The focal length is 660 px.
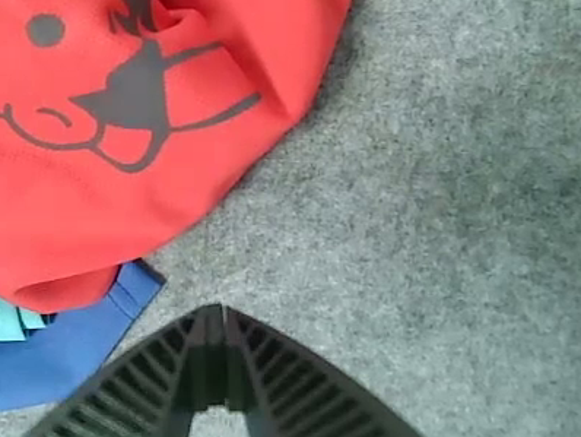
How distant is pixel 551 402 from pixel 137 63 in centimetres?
17.5

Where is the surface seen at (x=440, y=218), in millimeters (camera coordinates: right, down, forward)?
(54, 0, 239)

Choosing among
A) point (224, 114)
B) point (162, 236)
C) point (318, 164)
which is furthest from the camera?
point (318, 164)

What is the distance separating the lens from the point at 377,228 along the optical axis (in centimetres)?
24.1

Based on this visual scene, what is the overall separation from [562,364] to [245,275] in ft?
0.374

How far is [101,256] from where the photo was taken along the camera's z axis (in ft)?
0.720

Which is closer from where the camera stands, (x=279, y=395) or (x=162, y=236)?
(x=279, y=395)

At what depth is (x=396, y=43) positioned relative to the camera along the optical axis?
244mm

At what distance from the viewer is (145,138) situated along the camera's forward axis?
19.1 centimetres

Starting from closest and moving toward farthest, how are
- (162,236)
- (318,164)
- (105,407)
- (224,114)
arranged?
(105,407) → (224,114) → (162,236) → (318,164)

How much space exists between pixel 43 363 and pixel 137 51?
0.442ft

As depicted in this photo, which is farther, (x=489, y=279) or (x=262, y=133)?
(x=489, y=279)

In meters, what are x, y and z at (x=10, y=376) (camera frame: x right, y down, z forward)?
(-0.105, 0.059, 0.245)

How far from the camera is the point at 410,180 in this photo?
241 millimetres

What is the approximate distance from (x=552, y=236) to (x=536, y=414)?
0.061 metres

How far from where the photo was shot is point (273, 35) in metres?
0.200

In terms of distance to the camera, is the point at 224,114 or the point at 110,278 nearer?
the point at 224,114

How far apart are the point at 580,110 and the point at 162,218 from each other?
14.9 centimetres

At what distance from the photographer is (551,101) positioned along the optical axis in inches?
9.29

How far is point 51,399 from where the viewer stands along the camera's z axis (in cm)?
24.7

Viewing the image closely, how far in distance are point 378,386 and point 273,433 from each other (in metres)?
0.146

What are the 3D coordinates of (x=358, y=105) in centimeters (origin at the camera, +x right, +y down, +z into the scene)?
(2.5, -4.2, 24.5)

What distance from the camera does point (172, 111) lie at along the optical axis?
0.601 feet
